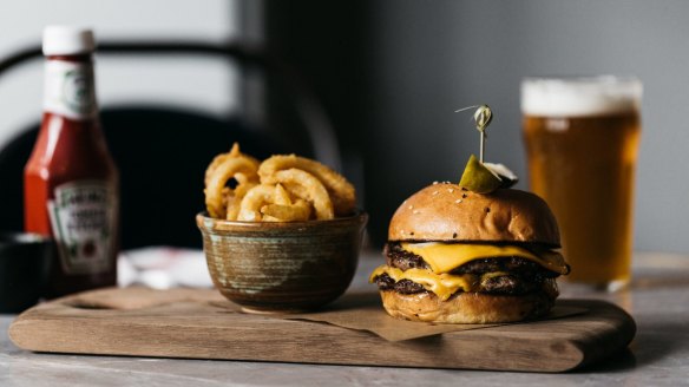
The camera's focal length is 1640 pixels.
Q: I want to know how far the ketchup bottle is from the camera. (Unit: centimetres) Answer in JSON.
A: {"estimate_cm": 118.3}
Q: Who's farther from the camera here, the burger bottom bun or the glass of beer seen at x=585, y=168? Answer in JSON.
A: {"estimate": "glass of beer"}
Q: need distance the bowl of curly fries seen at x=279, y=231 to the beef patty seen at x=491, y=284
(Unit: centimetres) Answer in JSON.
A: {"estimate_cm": 13.6}
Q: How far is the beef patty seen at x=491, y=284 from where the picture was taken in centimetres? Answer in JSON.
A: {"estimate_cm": 96.8}
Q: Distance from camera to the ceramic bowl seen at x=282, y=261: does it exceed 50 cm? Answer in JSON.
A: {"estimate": true}
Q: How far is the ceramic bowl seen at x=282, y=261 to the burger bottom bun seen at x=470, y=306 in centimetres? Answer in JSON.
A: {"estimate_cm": 12.3}
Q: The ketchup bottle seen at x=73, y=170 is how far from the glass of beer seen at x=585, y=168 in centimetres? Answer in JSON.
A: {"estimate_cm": 39.2}
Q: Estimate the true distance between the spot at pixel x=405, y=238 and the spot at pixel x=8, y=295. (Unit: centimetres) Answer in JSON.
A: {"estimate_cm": 30.5}
